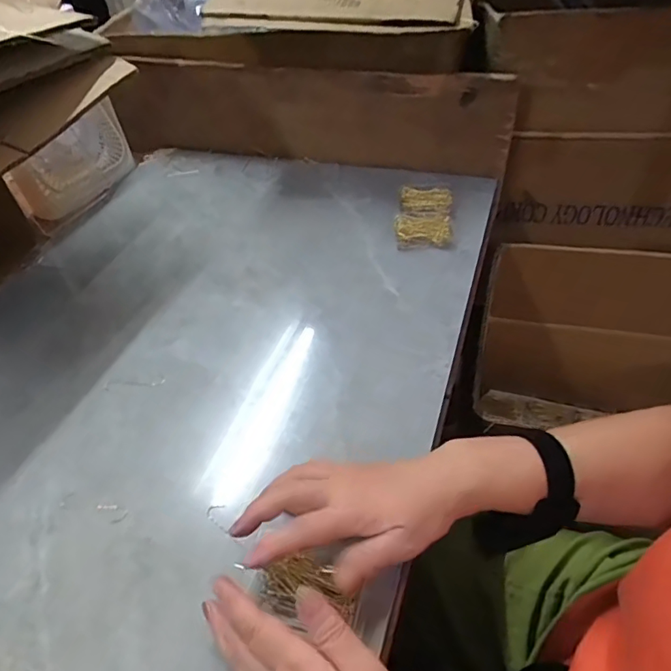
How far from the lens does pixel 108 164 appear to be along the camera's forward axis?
863mm

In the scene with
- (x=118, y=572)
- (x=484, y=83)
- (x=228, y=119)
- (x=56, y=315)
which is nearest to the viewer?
(x=118, y=572)

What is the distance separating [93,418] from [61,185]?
49.2 cm

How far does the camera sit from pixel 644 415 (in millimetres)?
379

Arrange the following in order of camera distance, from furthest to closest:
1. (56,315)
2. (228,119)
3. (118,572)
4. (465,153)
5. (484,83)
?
(228,119) → (465,153) → (484,83) → (56,315) → (118,572)

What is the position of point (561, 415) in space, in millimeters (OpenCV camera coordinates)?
(423, 150, 936)

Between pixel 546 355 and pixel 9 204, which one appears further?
pixel 546 355

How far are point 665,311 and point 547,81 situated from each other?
395 millimetres

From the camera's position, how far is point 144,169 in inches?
35.40

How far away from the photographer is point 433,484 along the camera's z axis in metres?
0.35

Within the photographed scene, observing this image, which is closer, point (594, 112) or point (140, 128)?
point (594, 112)

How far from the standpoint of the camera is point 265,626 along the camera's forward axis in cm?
29.7

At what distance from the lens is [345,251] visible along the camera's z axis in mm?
670

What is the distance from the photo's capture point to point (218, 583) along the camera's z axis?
1.033 feet

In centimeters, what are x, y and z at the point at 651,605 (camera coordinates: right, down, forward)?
(17.9, 15.2, 28.2)

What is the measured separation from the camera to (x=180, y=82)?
843 mm

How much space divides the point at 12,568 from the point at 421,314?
45.2cm

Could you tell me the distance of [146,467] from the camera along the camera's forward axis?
45.8 cm

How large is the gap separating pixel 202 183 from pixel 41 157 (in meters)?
0.24

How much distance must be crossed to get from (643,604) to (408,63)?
719 millimetres

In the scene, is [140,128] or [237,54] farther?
[140,128]

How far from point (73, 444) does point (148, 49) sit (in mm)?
678

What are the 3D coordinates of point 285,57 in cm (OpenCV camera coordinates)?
(-7.8, -43.2, 77.6)
